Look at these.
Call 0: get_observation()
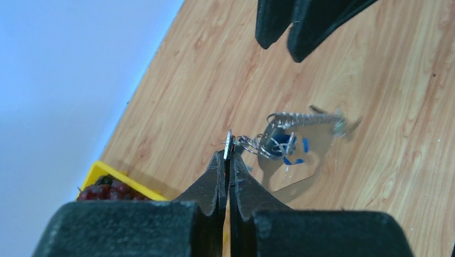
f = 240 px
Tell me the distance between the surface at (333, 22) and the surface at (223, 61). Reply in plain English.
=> In the real scene, the surface at (333, 22) and the surface at (223, 61) are separated by 43.4 centimeters, point to point.
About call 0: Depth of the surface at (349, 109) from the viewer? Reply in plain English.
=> From the lens, the surface at (349, 109) is about 37.2 centimeters away.
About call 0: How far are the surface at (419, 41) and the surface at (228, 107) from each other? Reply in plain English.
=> As the crow flies, the surface at (419, 41) to the surface at (228, 107) is 33.3 centimeters.
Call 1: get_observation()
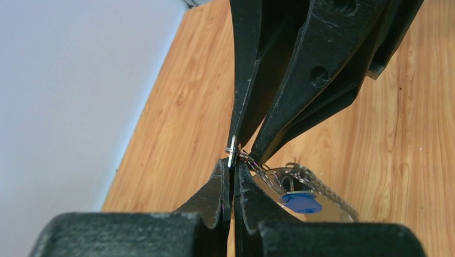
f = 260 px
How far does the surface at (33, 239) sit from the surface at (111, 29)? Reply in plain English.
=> The actual distance between the surface at (111, 29) and the surface at (33, 239) is close to 55.2 centimeters.
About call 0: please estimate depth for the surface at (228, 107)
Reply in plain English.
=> The surface at (228, 107) has a depth from the camera of 49.4 centimeters.
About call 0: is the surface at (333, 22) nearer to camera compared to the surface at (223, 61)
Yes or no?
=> Yes
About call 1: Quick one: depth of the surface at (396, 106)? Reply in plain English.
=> In camera coordinates, the surface at (396, 106) has a depth of 36.0 centimeters.
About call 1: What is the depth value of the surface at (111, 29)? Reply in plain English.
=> Seen from the camera, the surface at (111, 29) lies at a depth of 71.8 centimeters.
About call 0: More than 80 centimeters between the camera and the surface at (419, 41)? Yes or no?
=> No
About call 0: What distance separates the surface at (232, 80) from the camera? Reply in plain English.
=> The depth of the surface at (232, 80) is 51.4 centimeters.
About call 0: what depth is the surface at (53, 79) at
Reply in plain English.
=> Looking through the camera, the surface at (53, 79) is about 54.9 centimeters away.
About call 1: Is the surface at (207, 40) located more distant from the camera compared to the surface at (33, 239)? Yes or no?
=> Yes
